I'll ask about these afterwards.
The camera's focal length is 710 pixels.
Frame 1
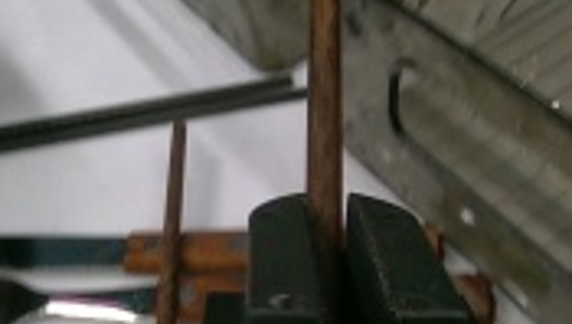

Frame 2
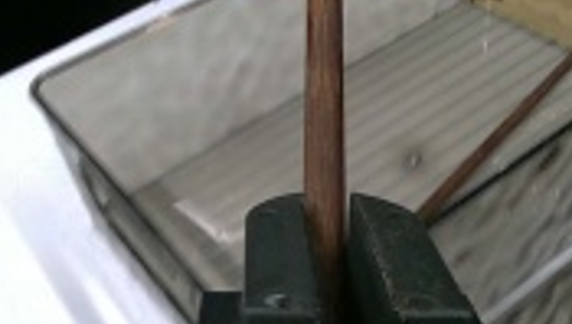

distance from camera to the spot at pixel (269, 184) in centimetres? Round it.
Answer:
32
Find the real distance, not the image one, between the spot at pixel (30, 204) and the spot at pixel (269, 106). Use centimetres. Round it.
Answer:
13
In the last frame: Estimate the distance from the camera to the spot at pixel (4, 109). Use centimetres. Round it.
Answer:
39
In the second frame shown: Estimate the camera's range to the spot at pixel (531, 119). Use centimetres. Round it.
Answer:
33
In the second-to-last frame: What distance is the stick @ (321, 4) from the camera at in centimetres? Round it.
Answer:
13
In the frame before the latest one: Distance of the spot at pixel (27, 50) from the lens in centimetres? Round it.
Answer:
30
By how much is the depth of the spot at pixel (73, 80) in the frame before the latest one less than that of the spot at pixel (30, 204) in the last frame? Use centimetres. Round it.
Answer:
5
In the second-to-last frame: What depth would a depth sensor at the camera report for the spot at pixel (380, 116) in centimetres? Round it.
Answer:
21
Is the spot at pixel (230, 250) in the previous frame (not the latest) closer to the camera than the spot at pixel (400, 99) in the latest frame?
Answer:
yep
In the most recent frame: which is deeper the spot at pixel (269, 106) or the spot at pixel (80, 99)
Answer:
spot at pixel (269, 106)
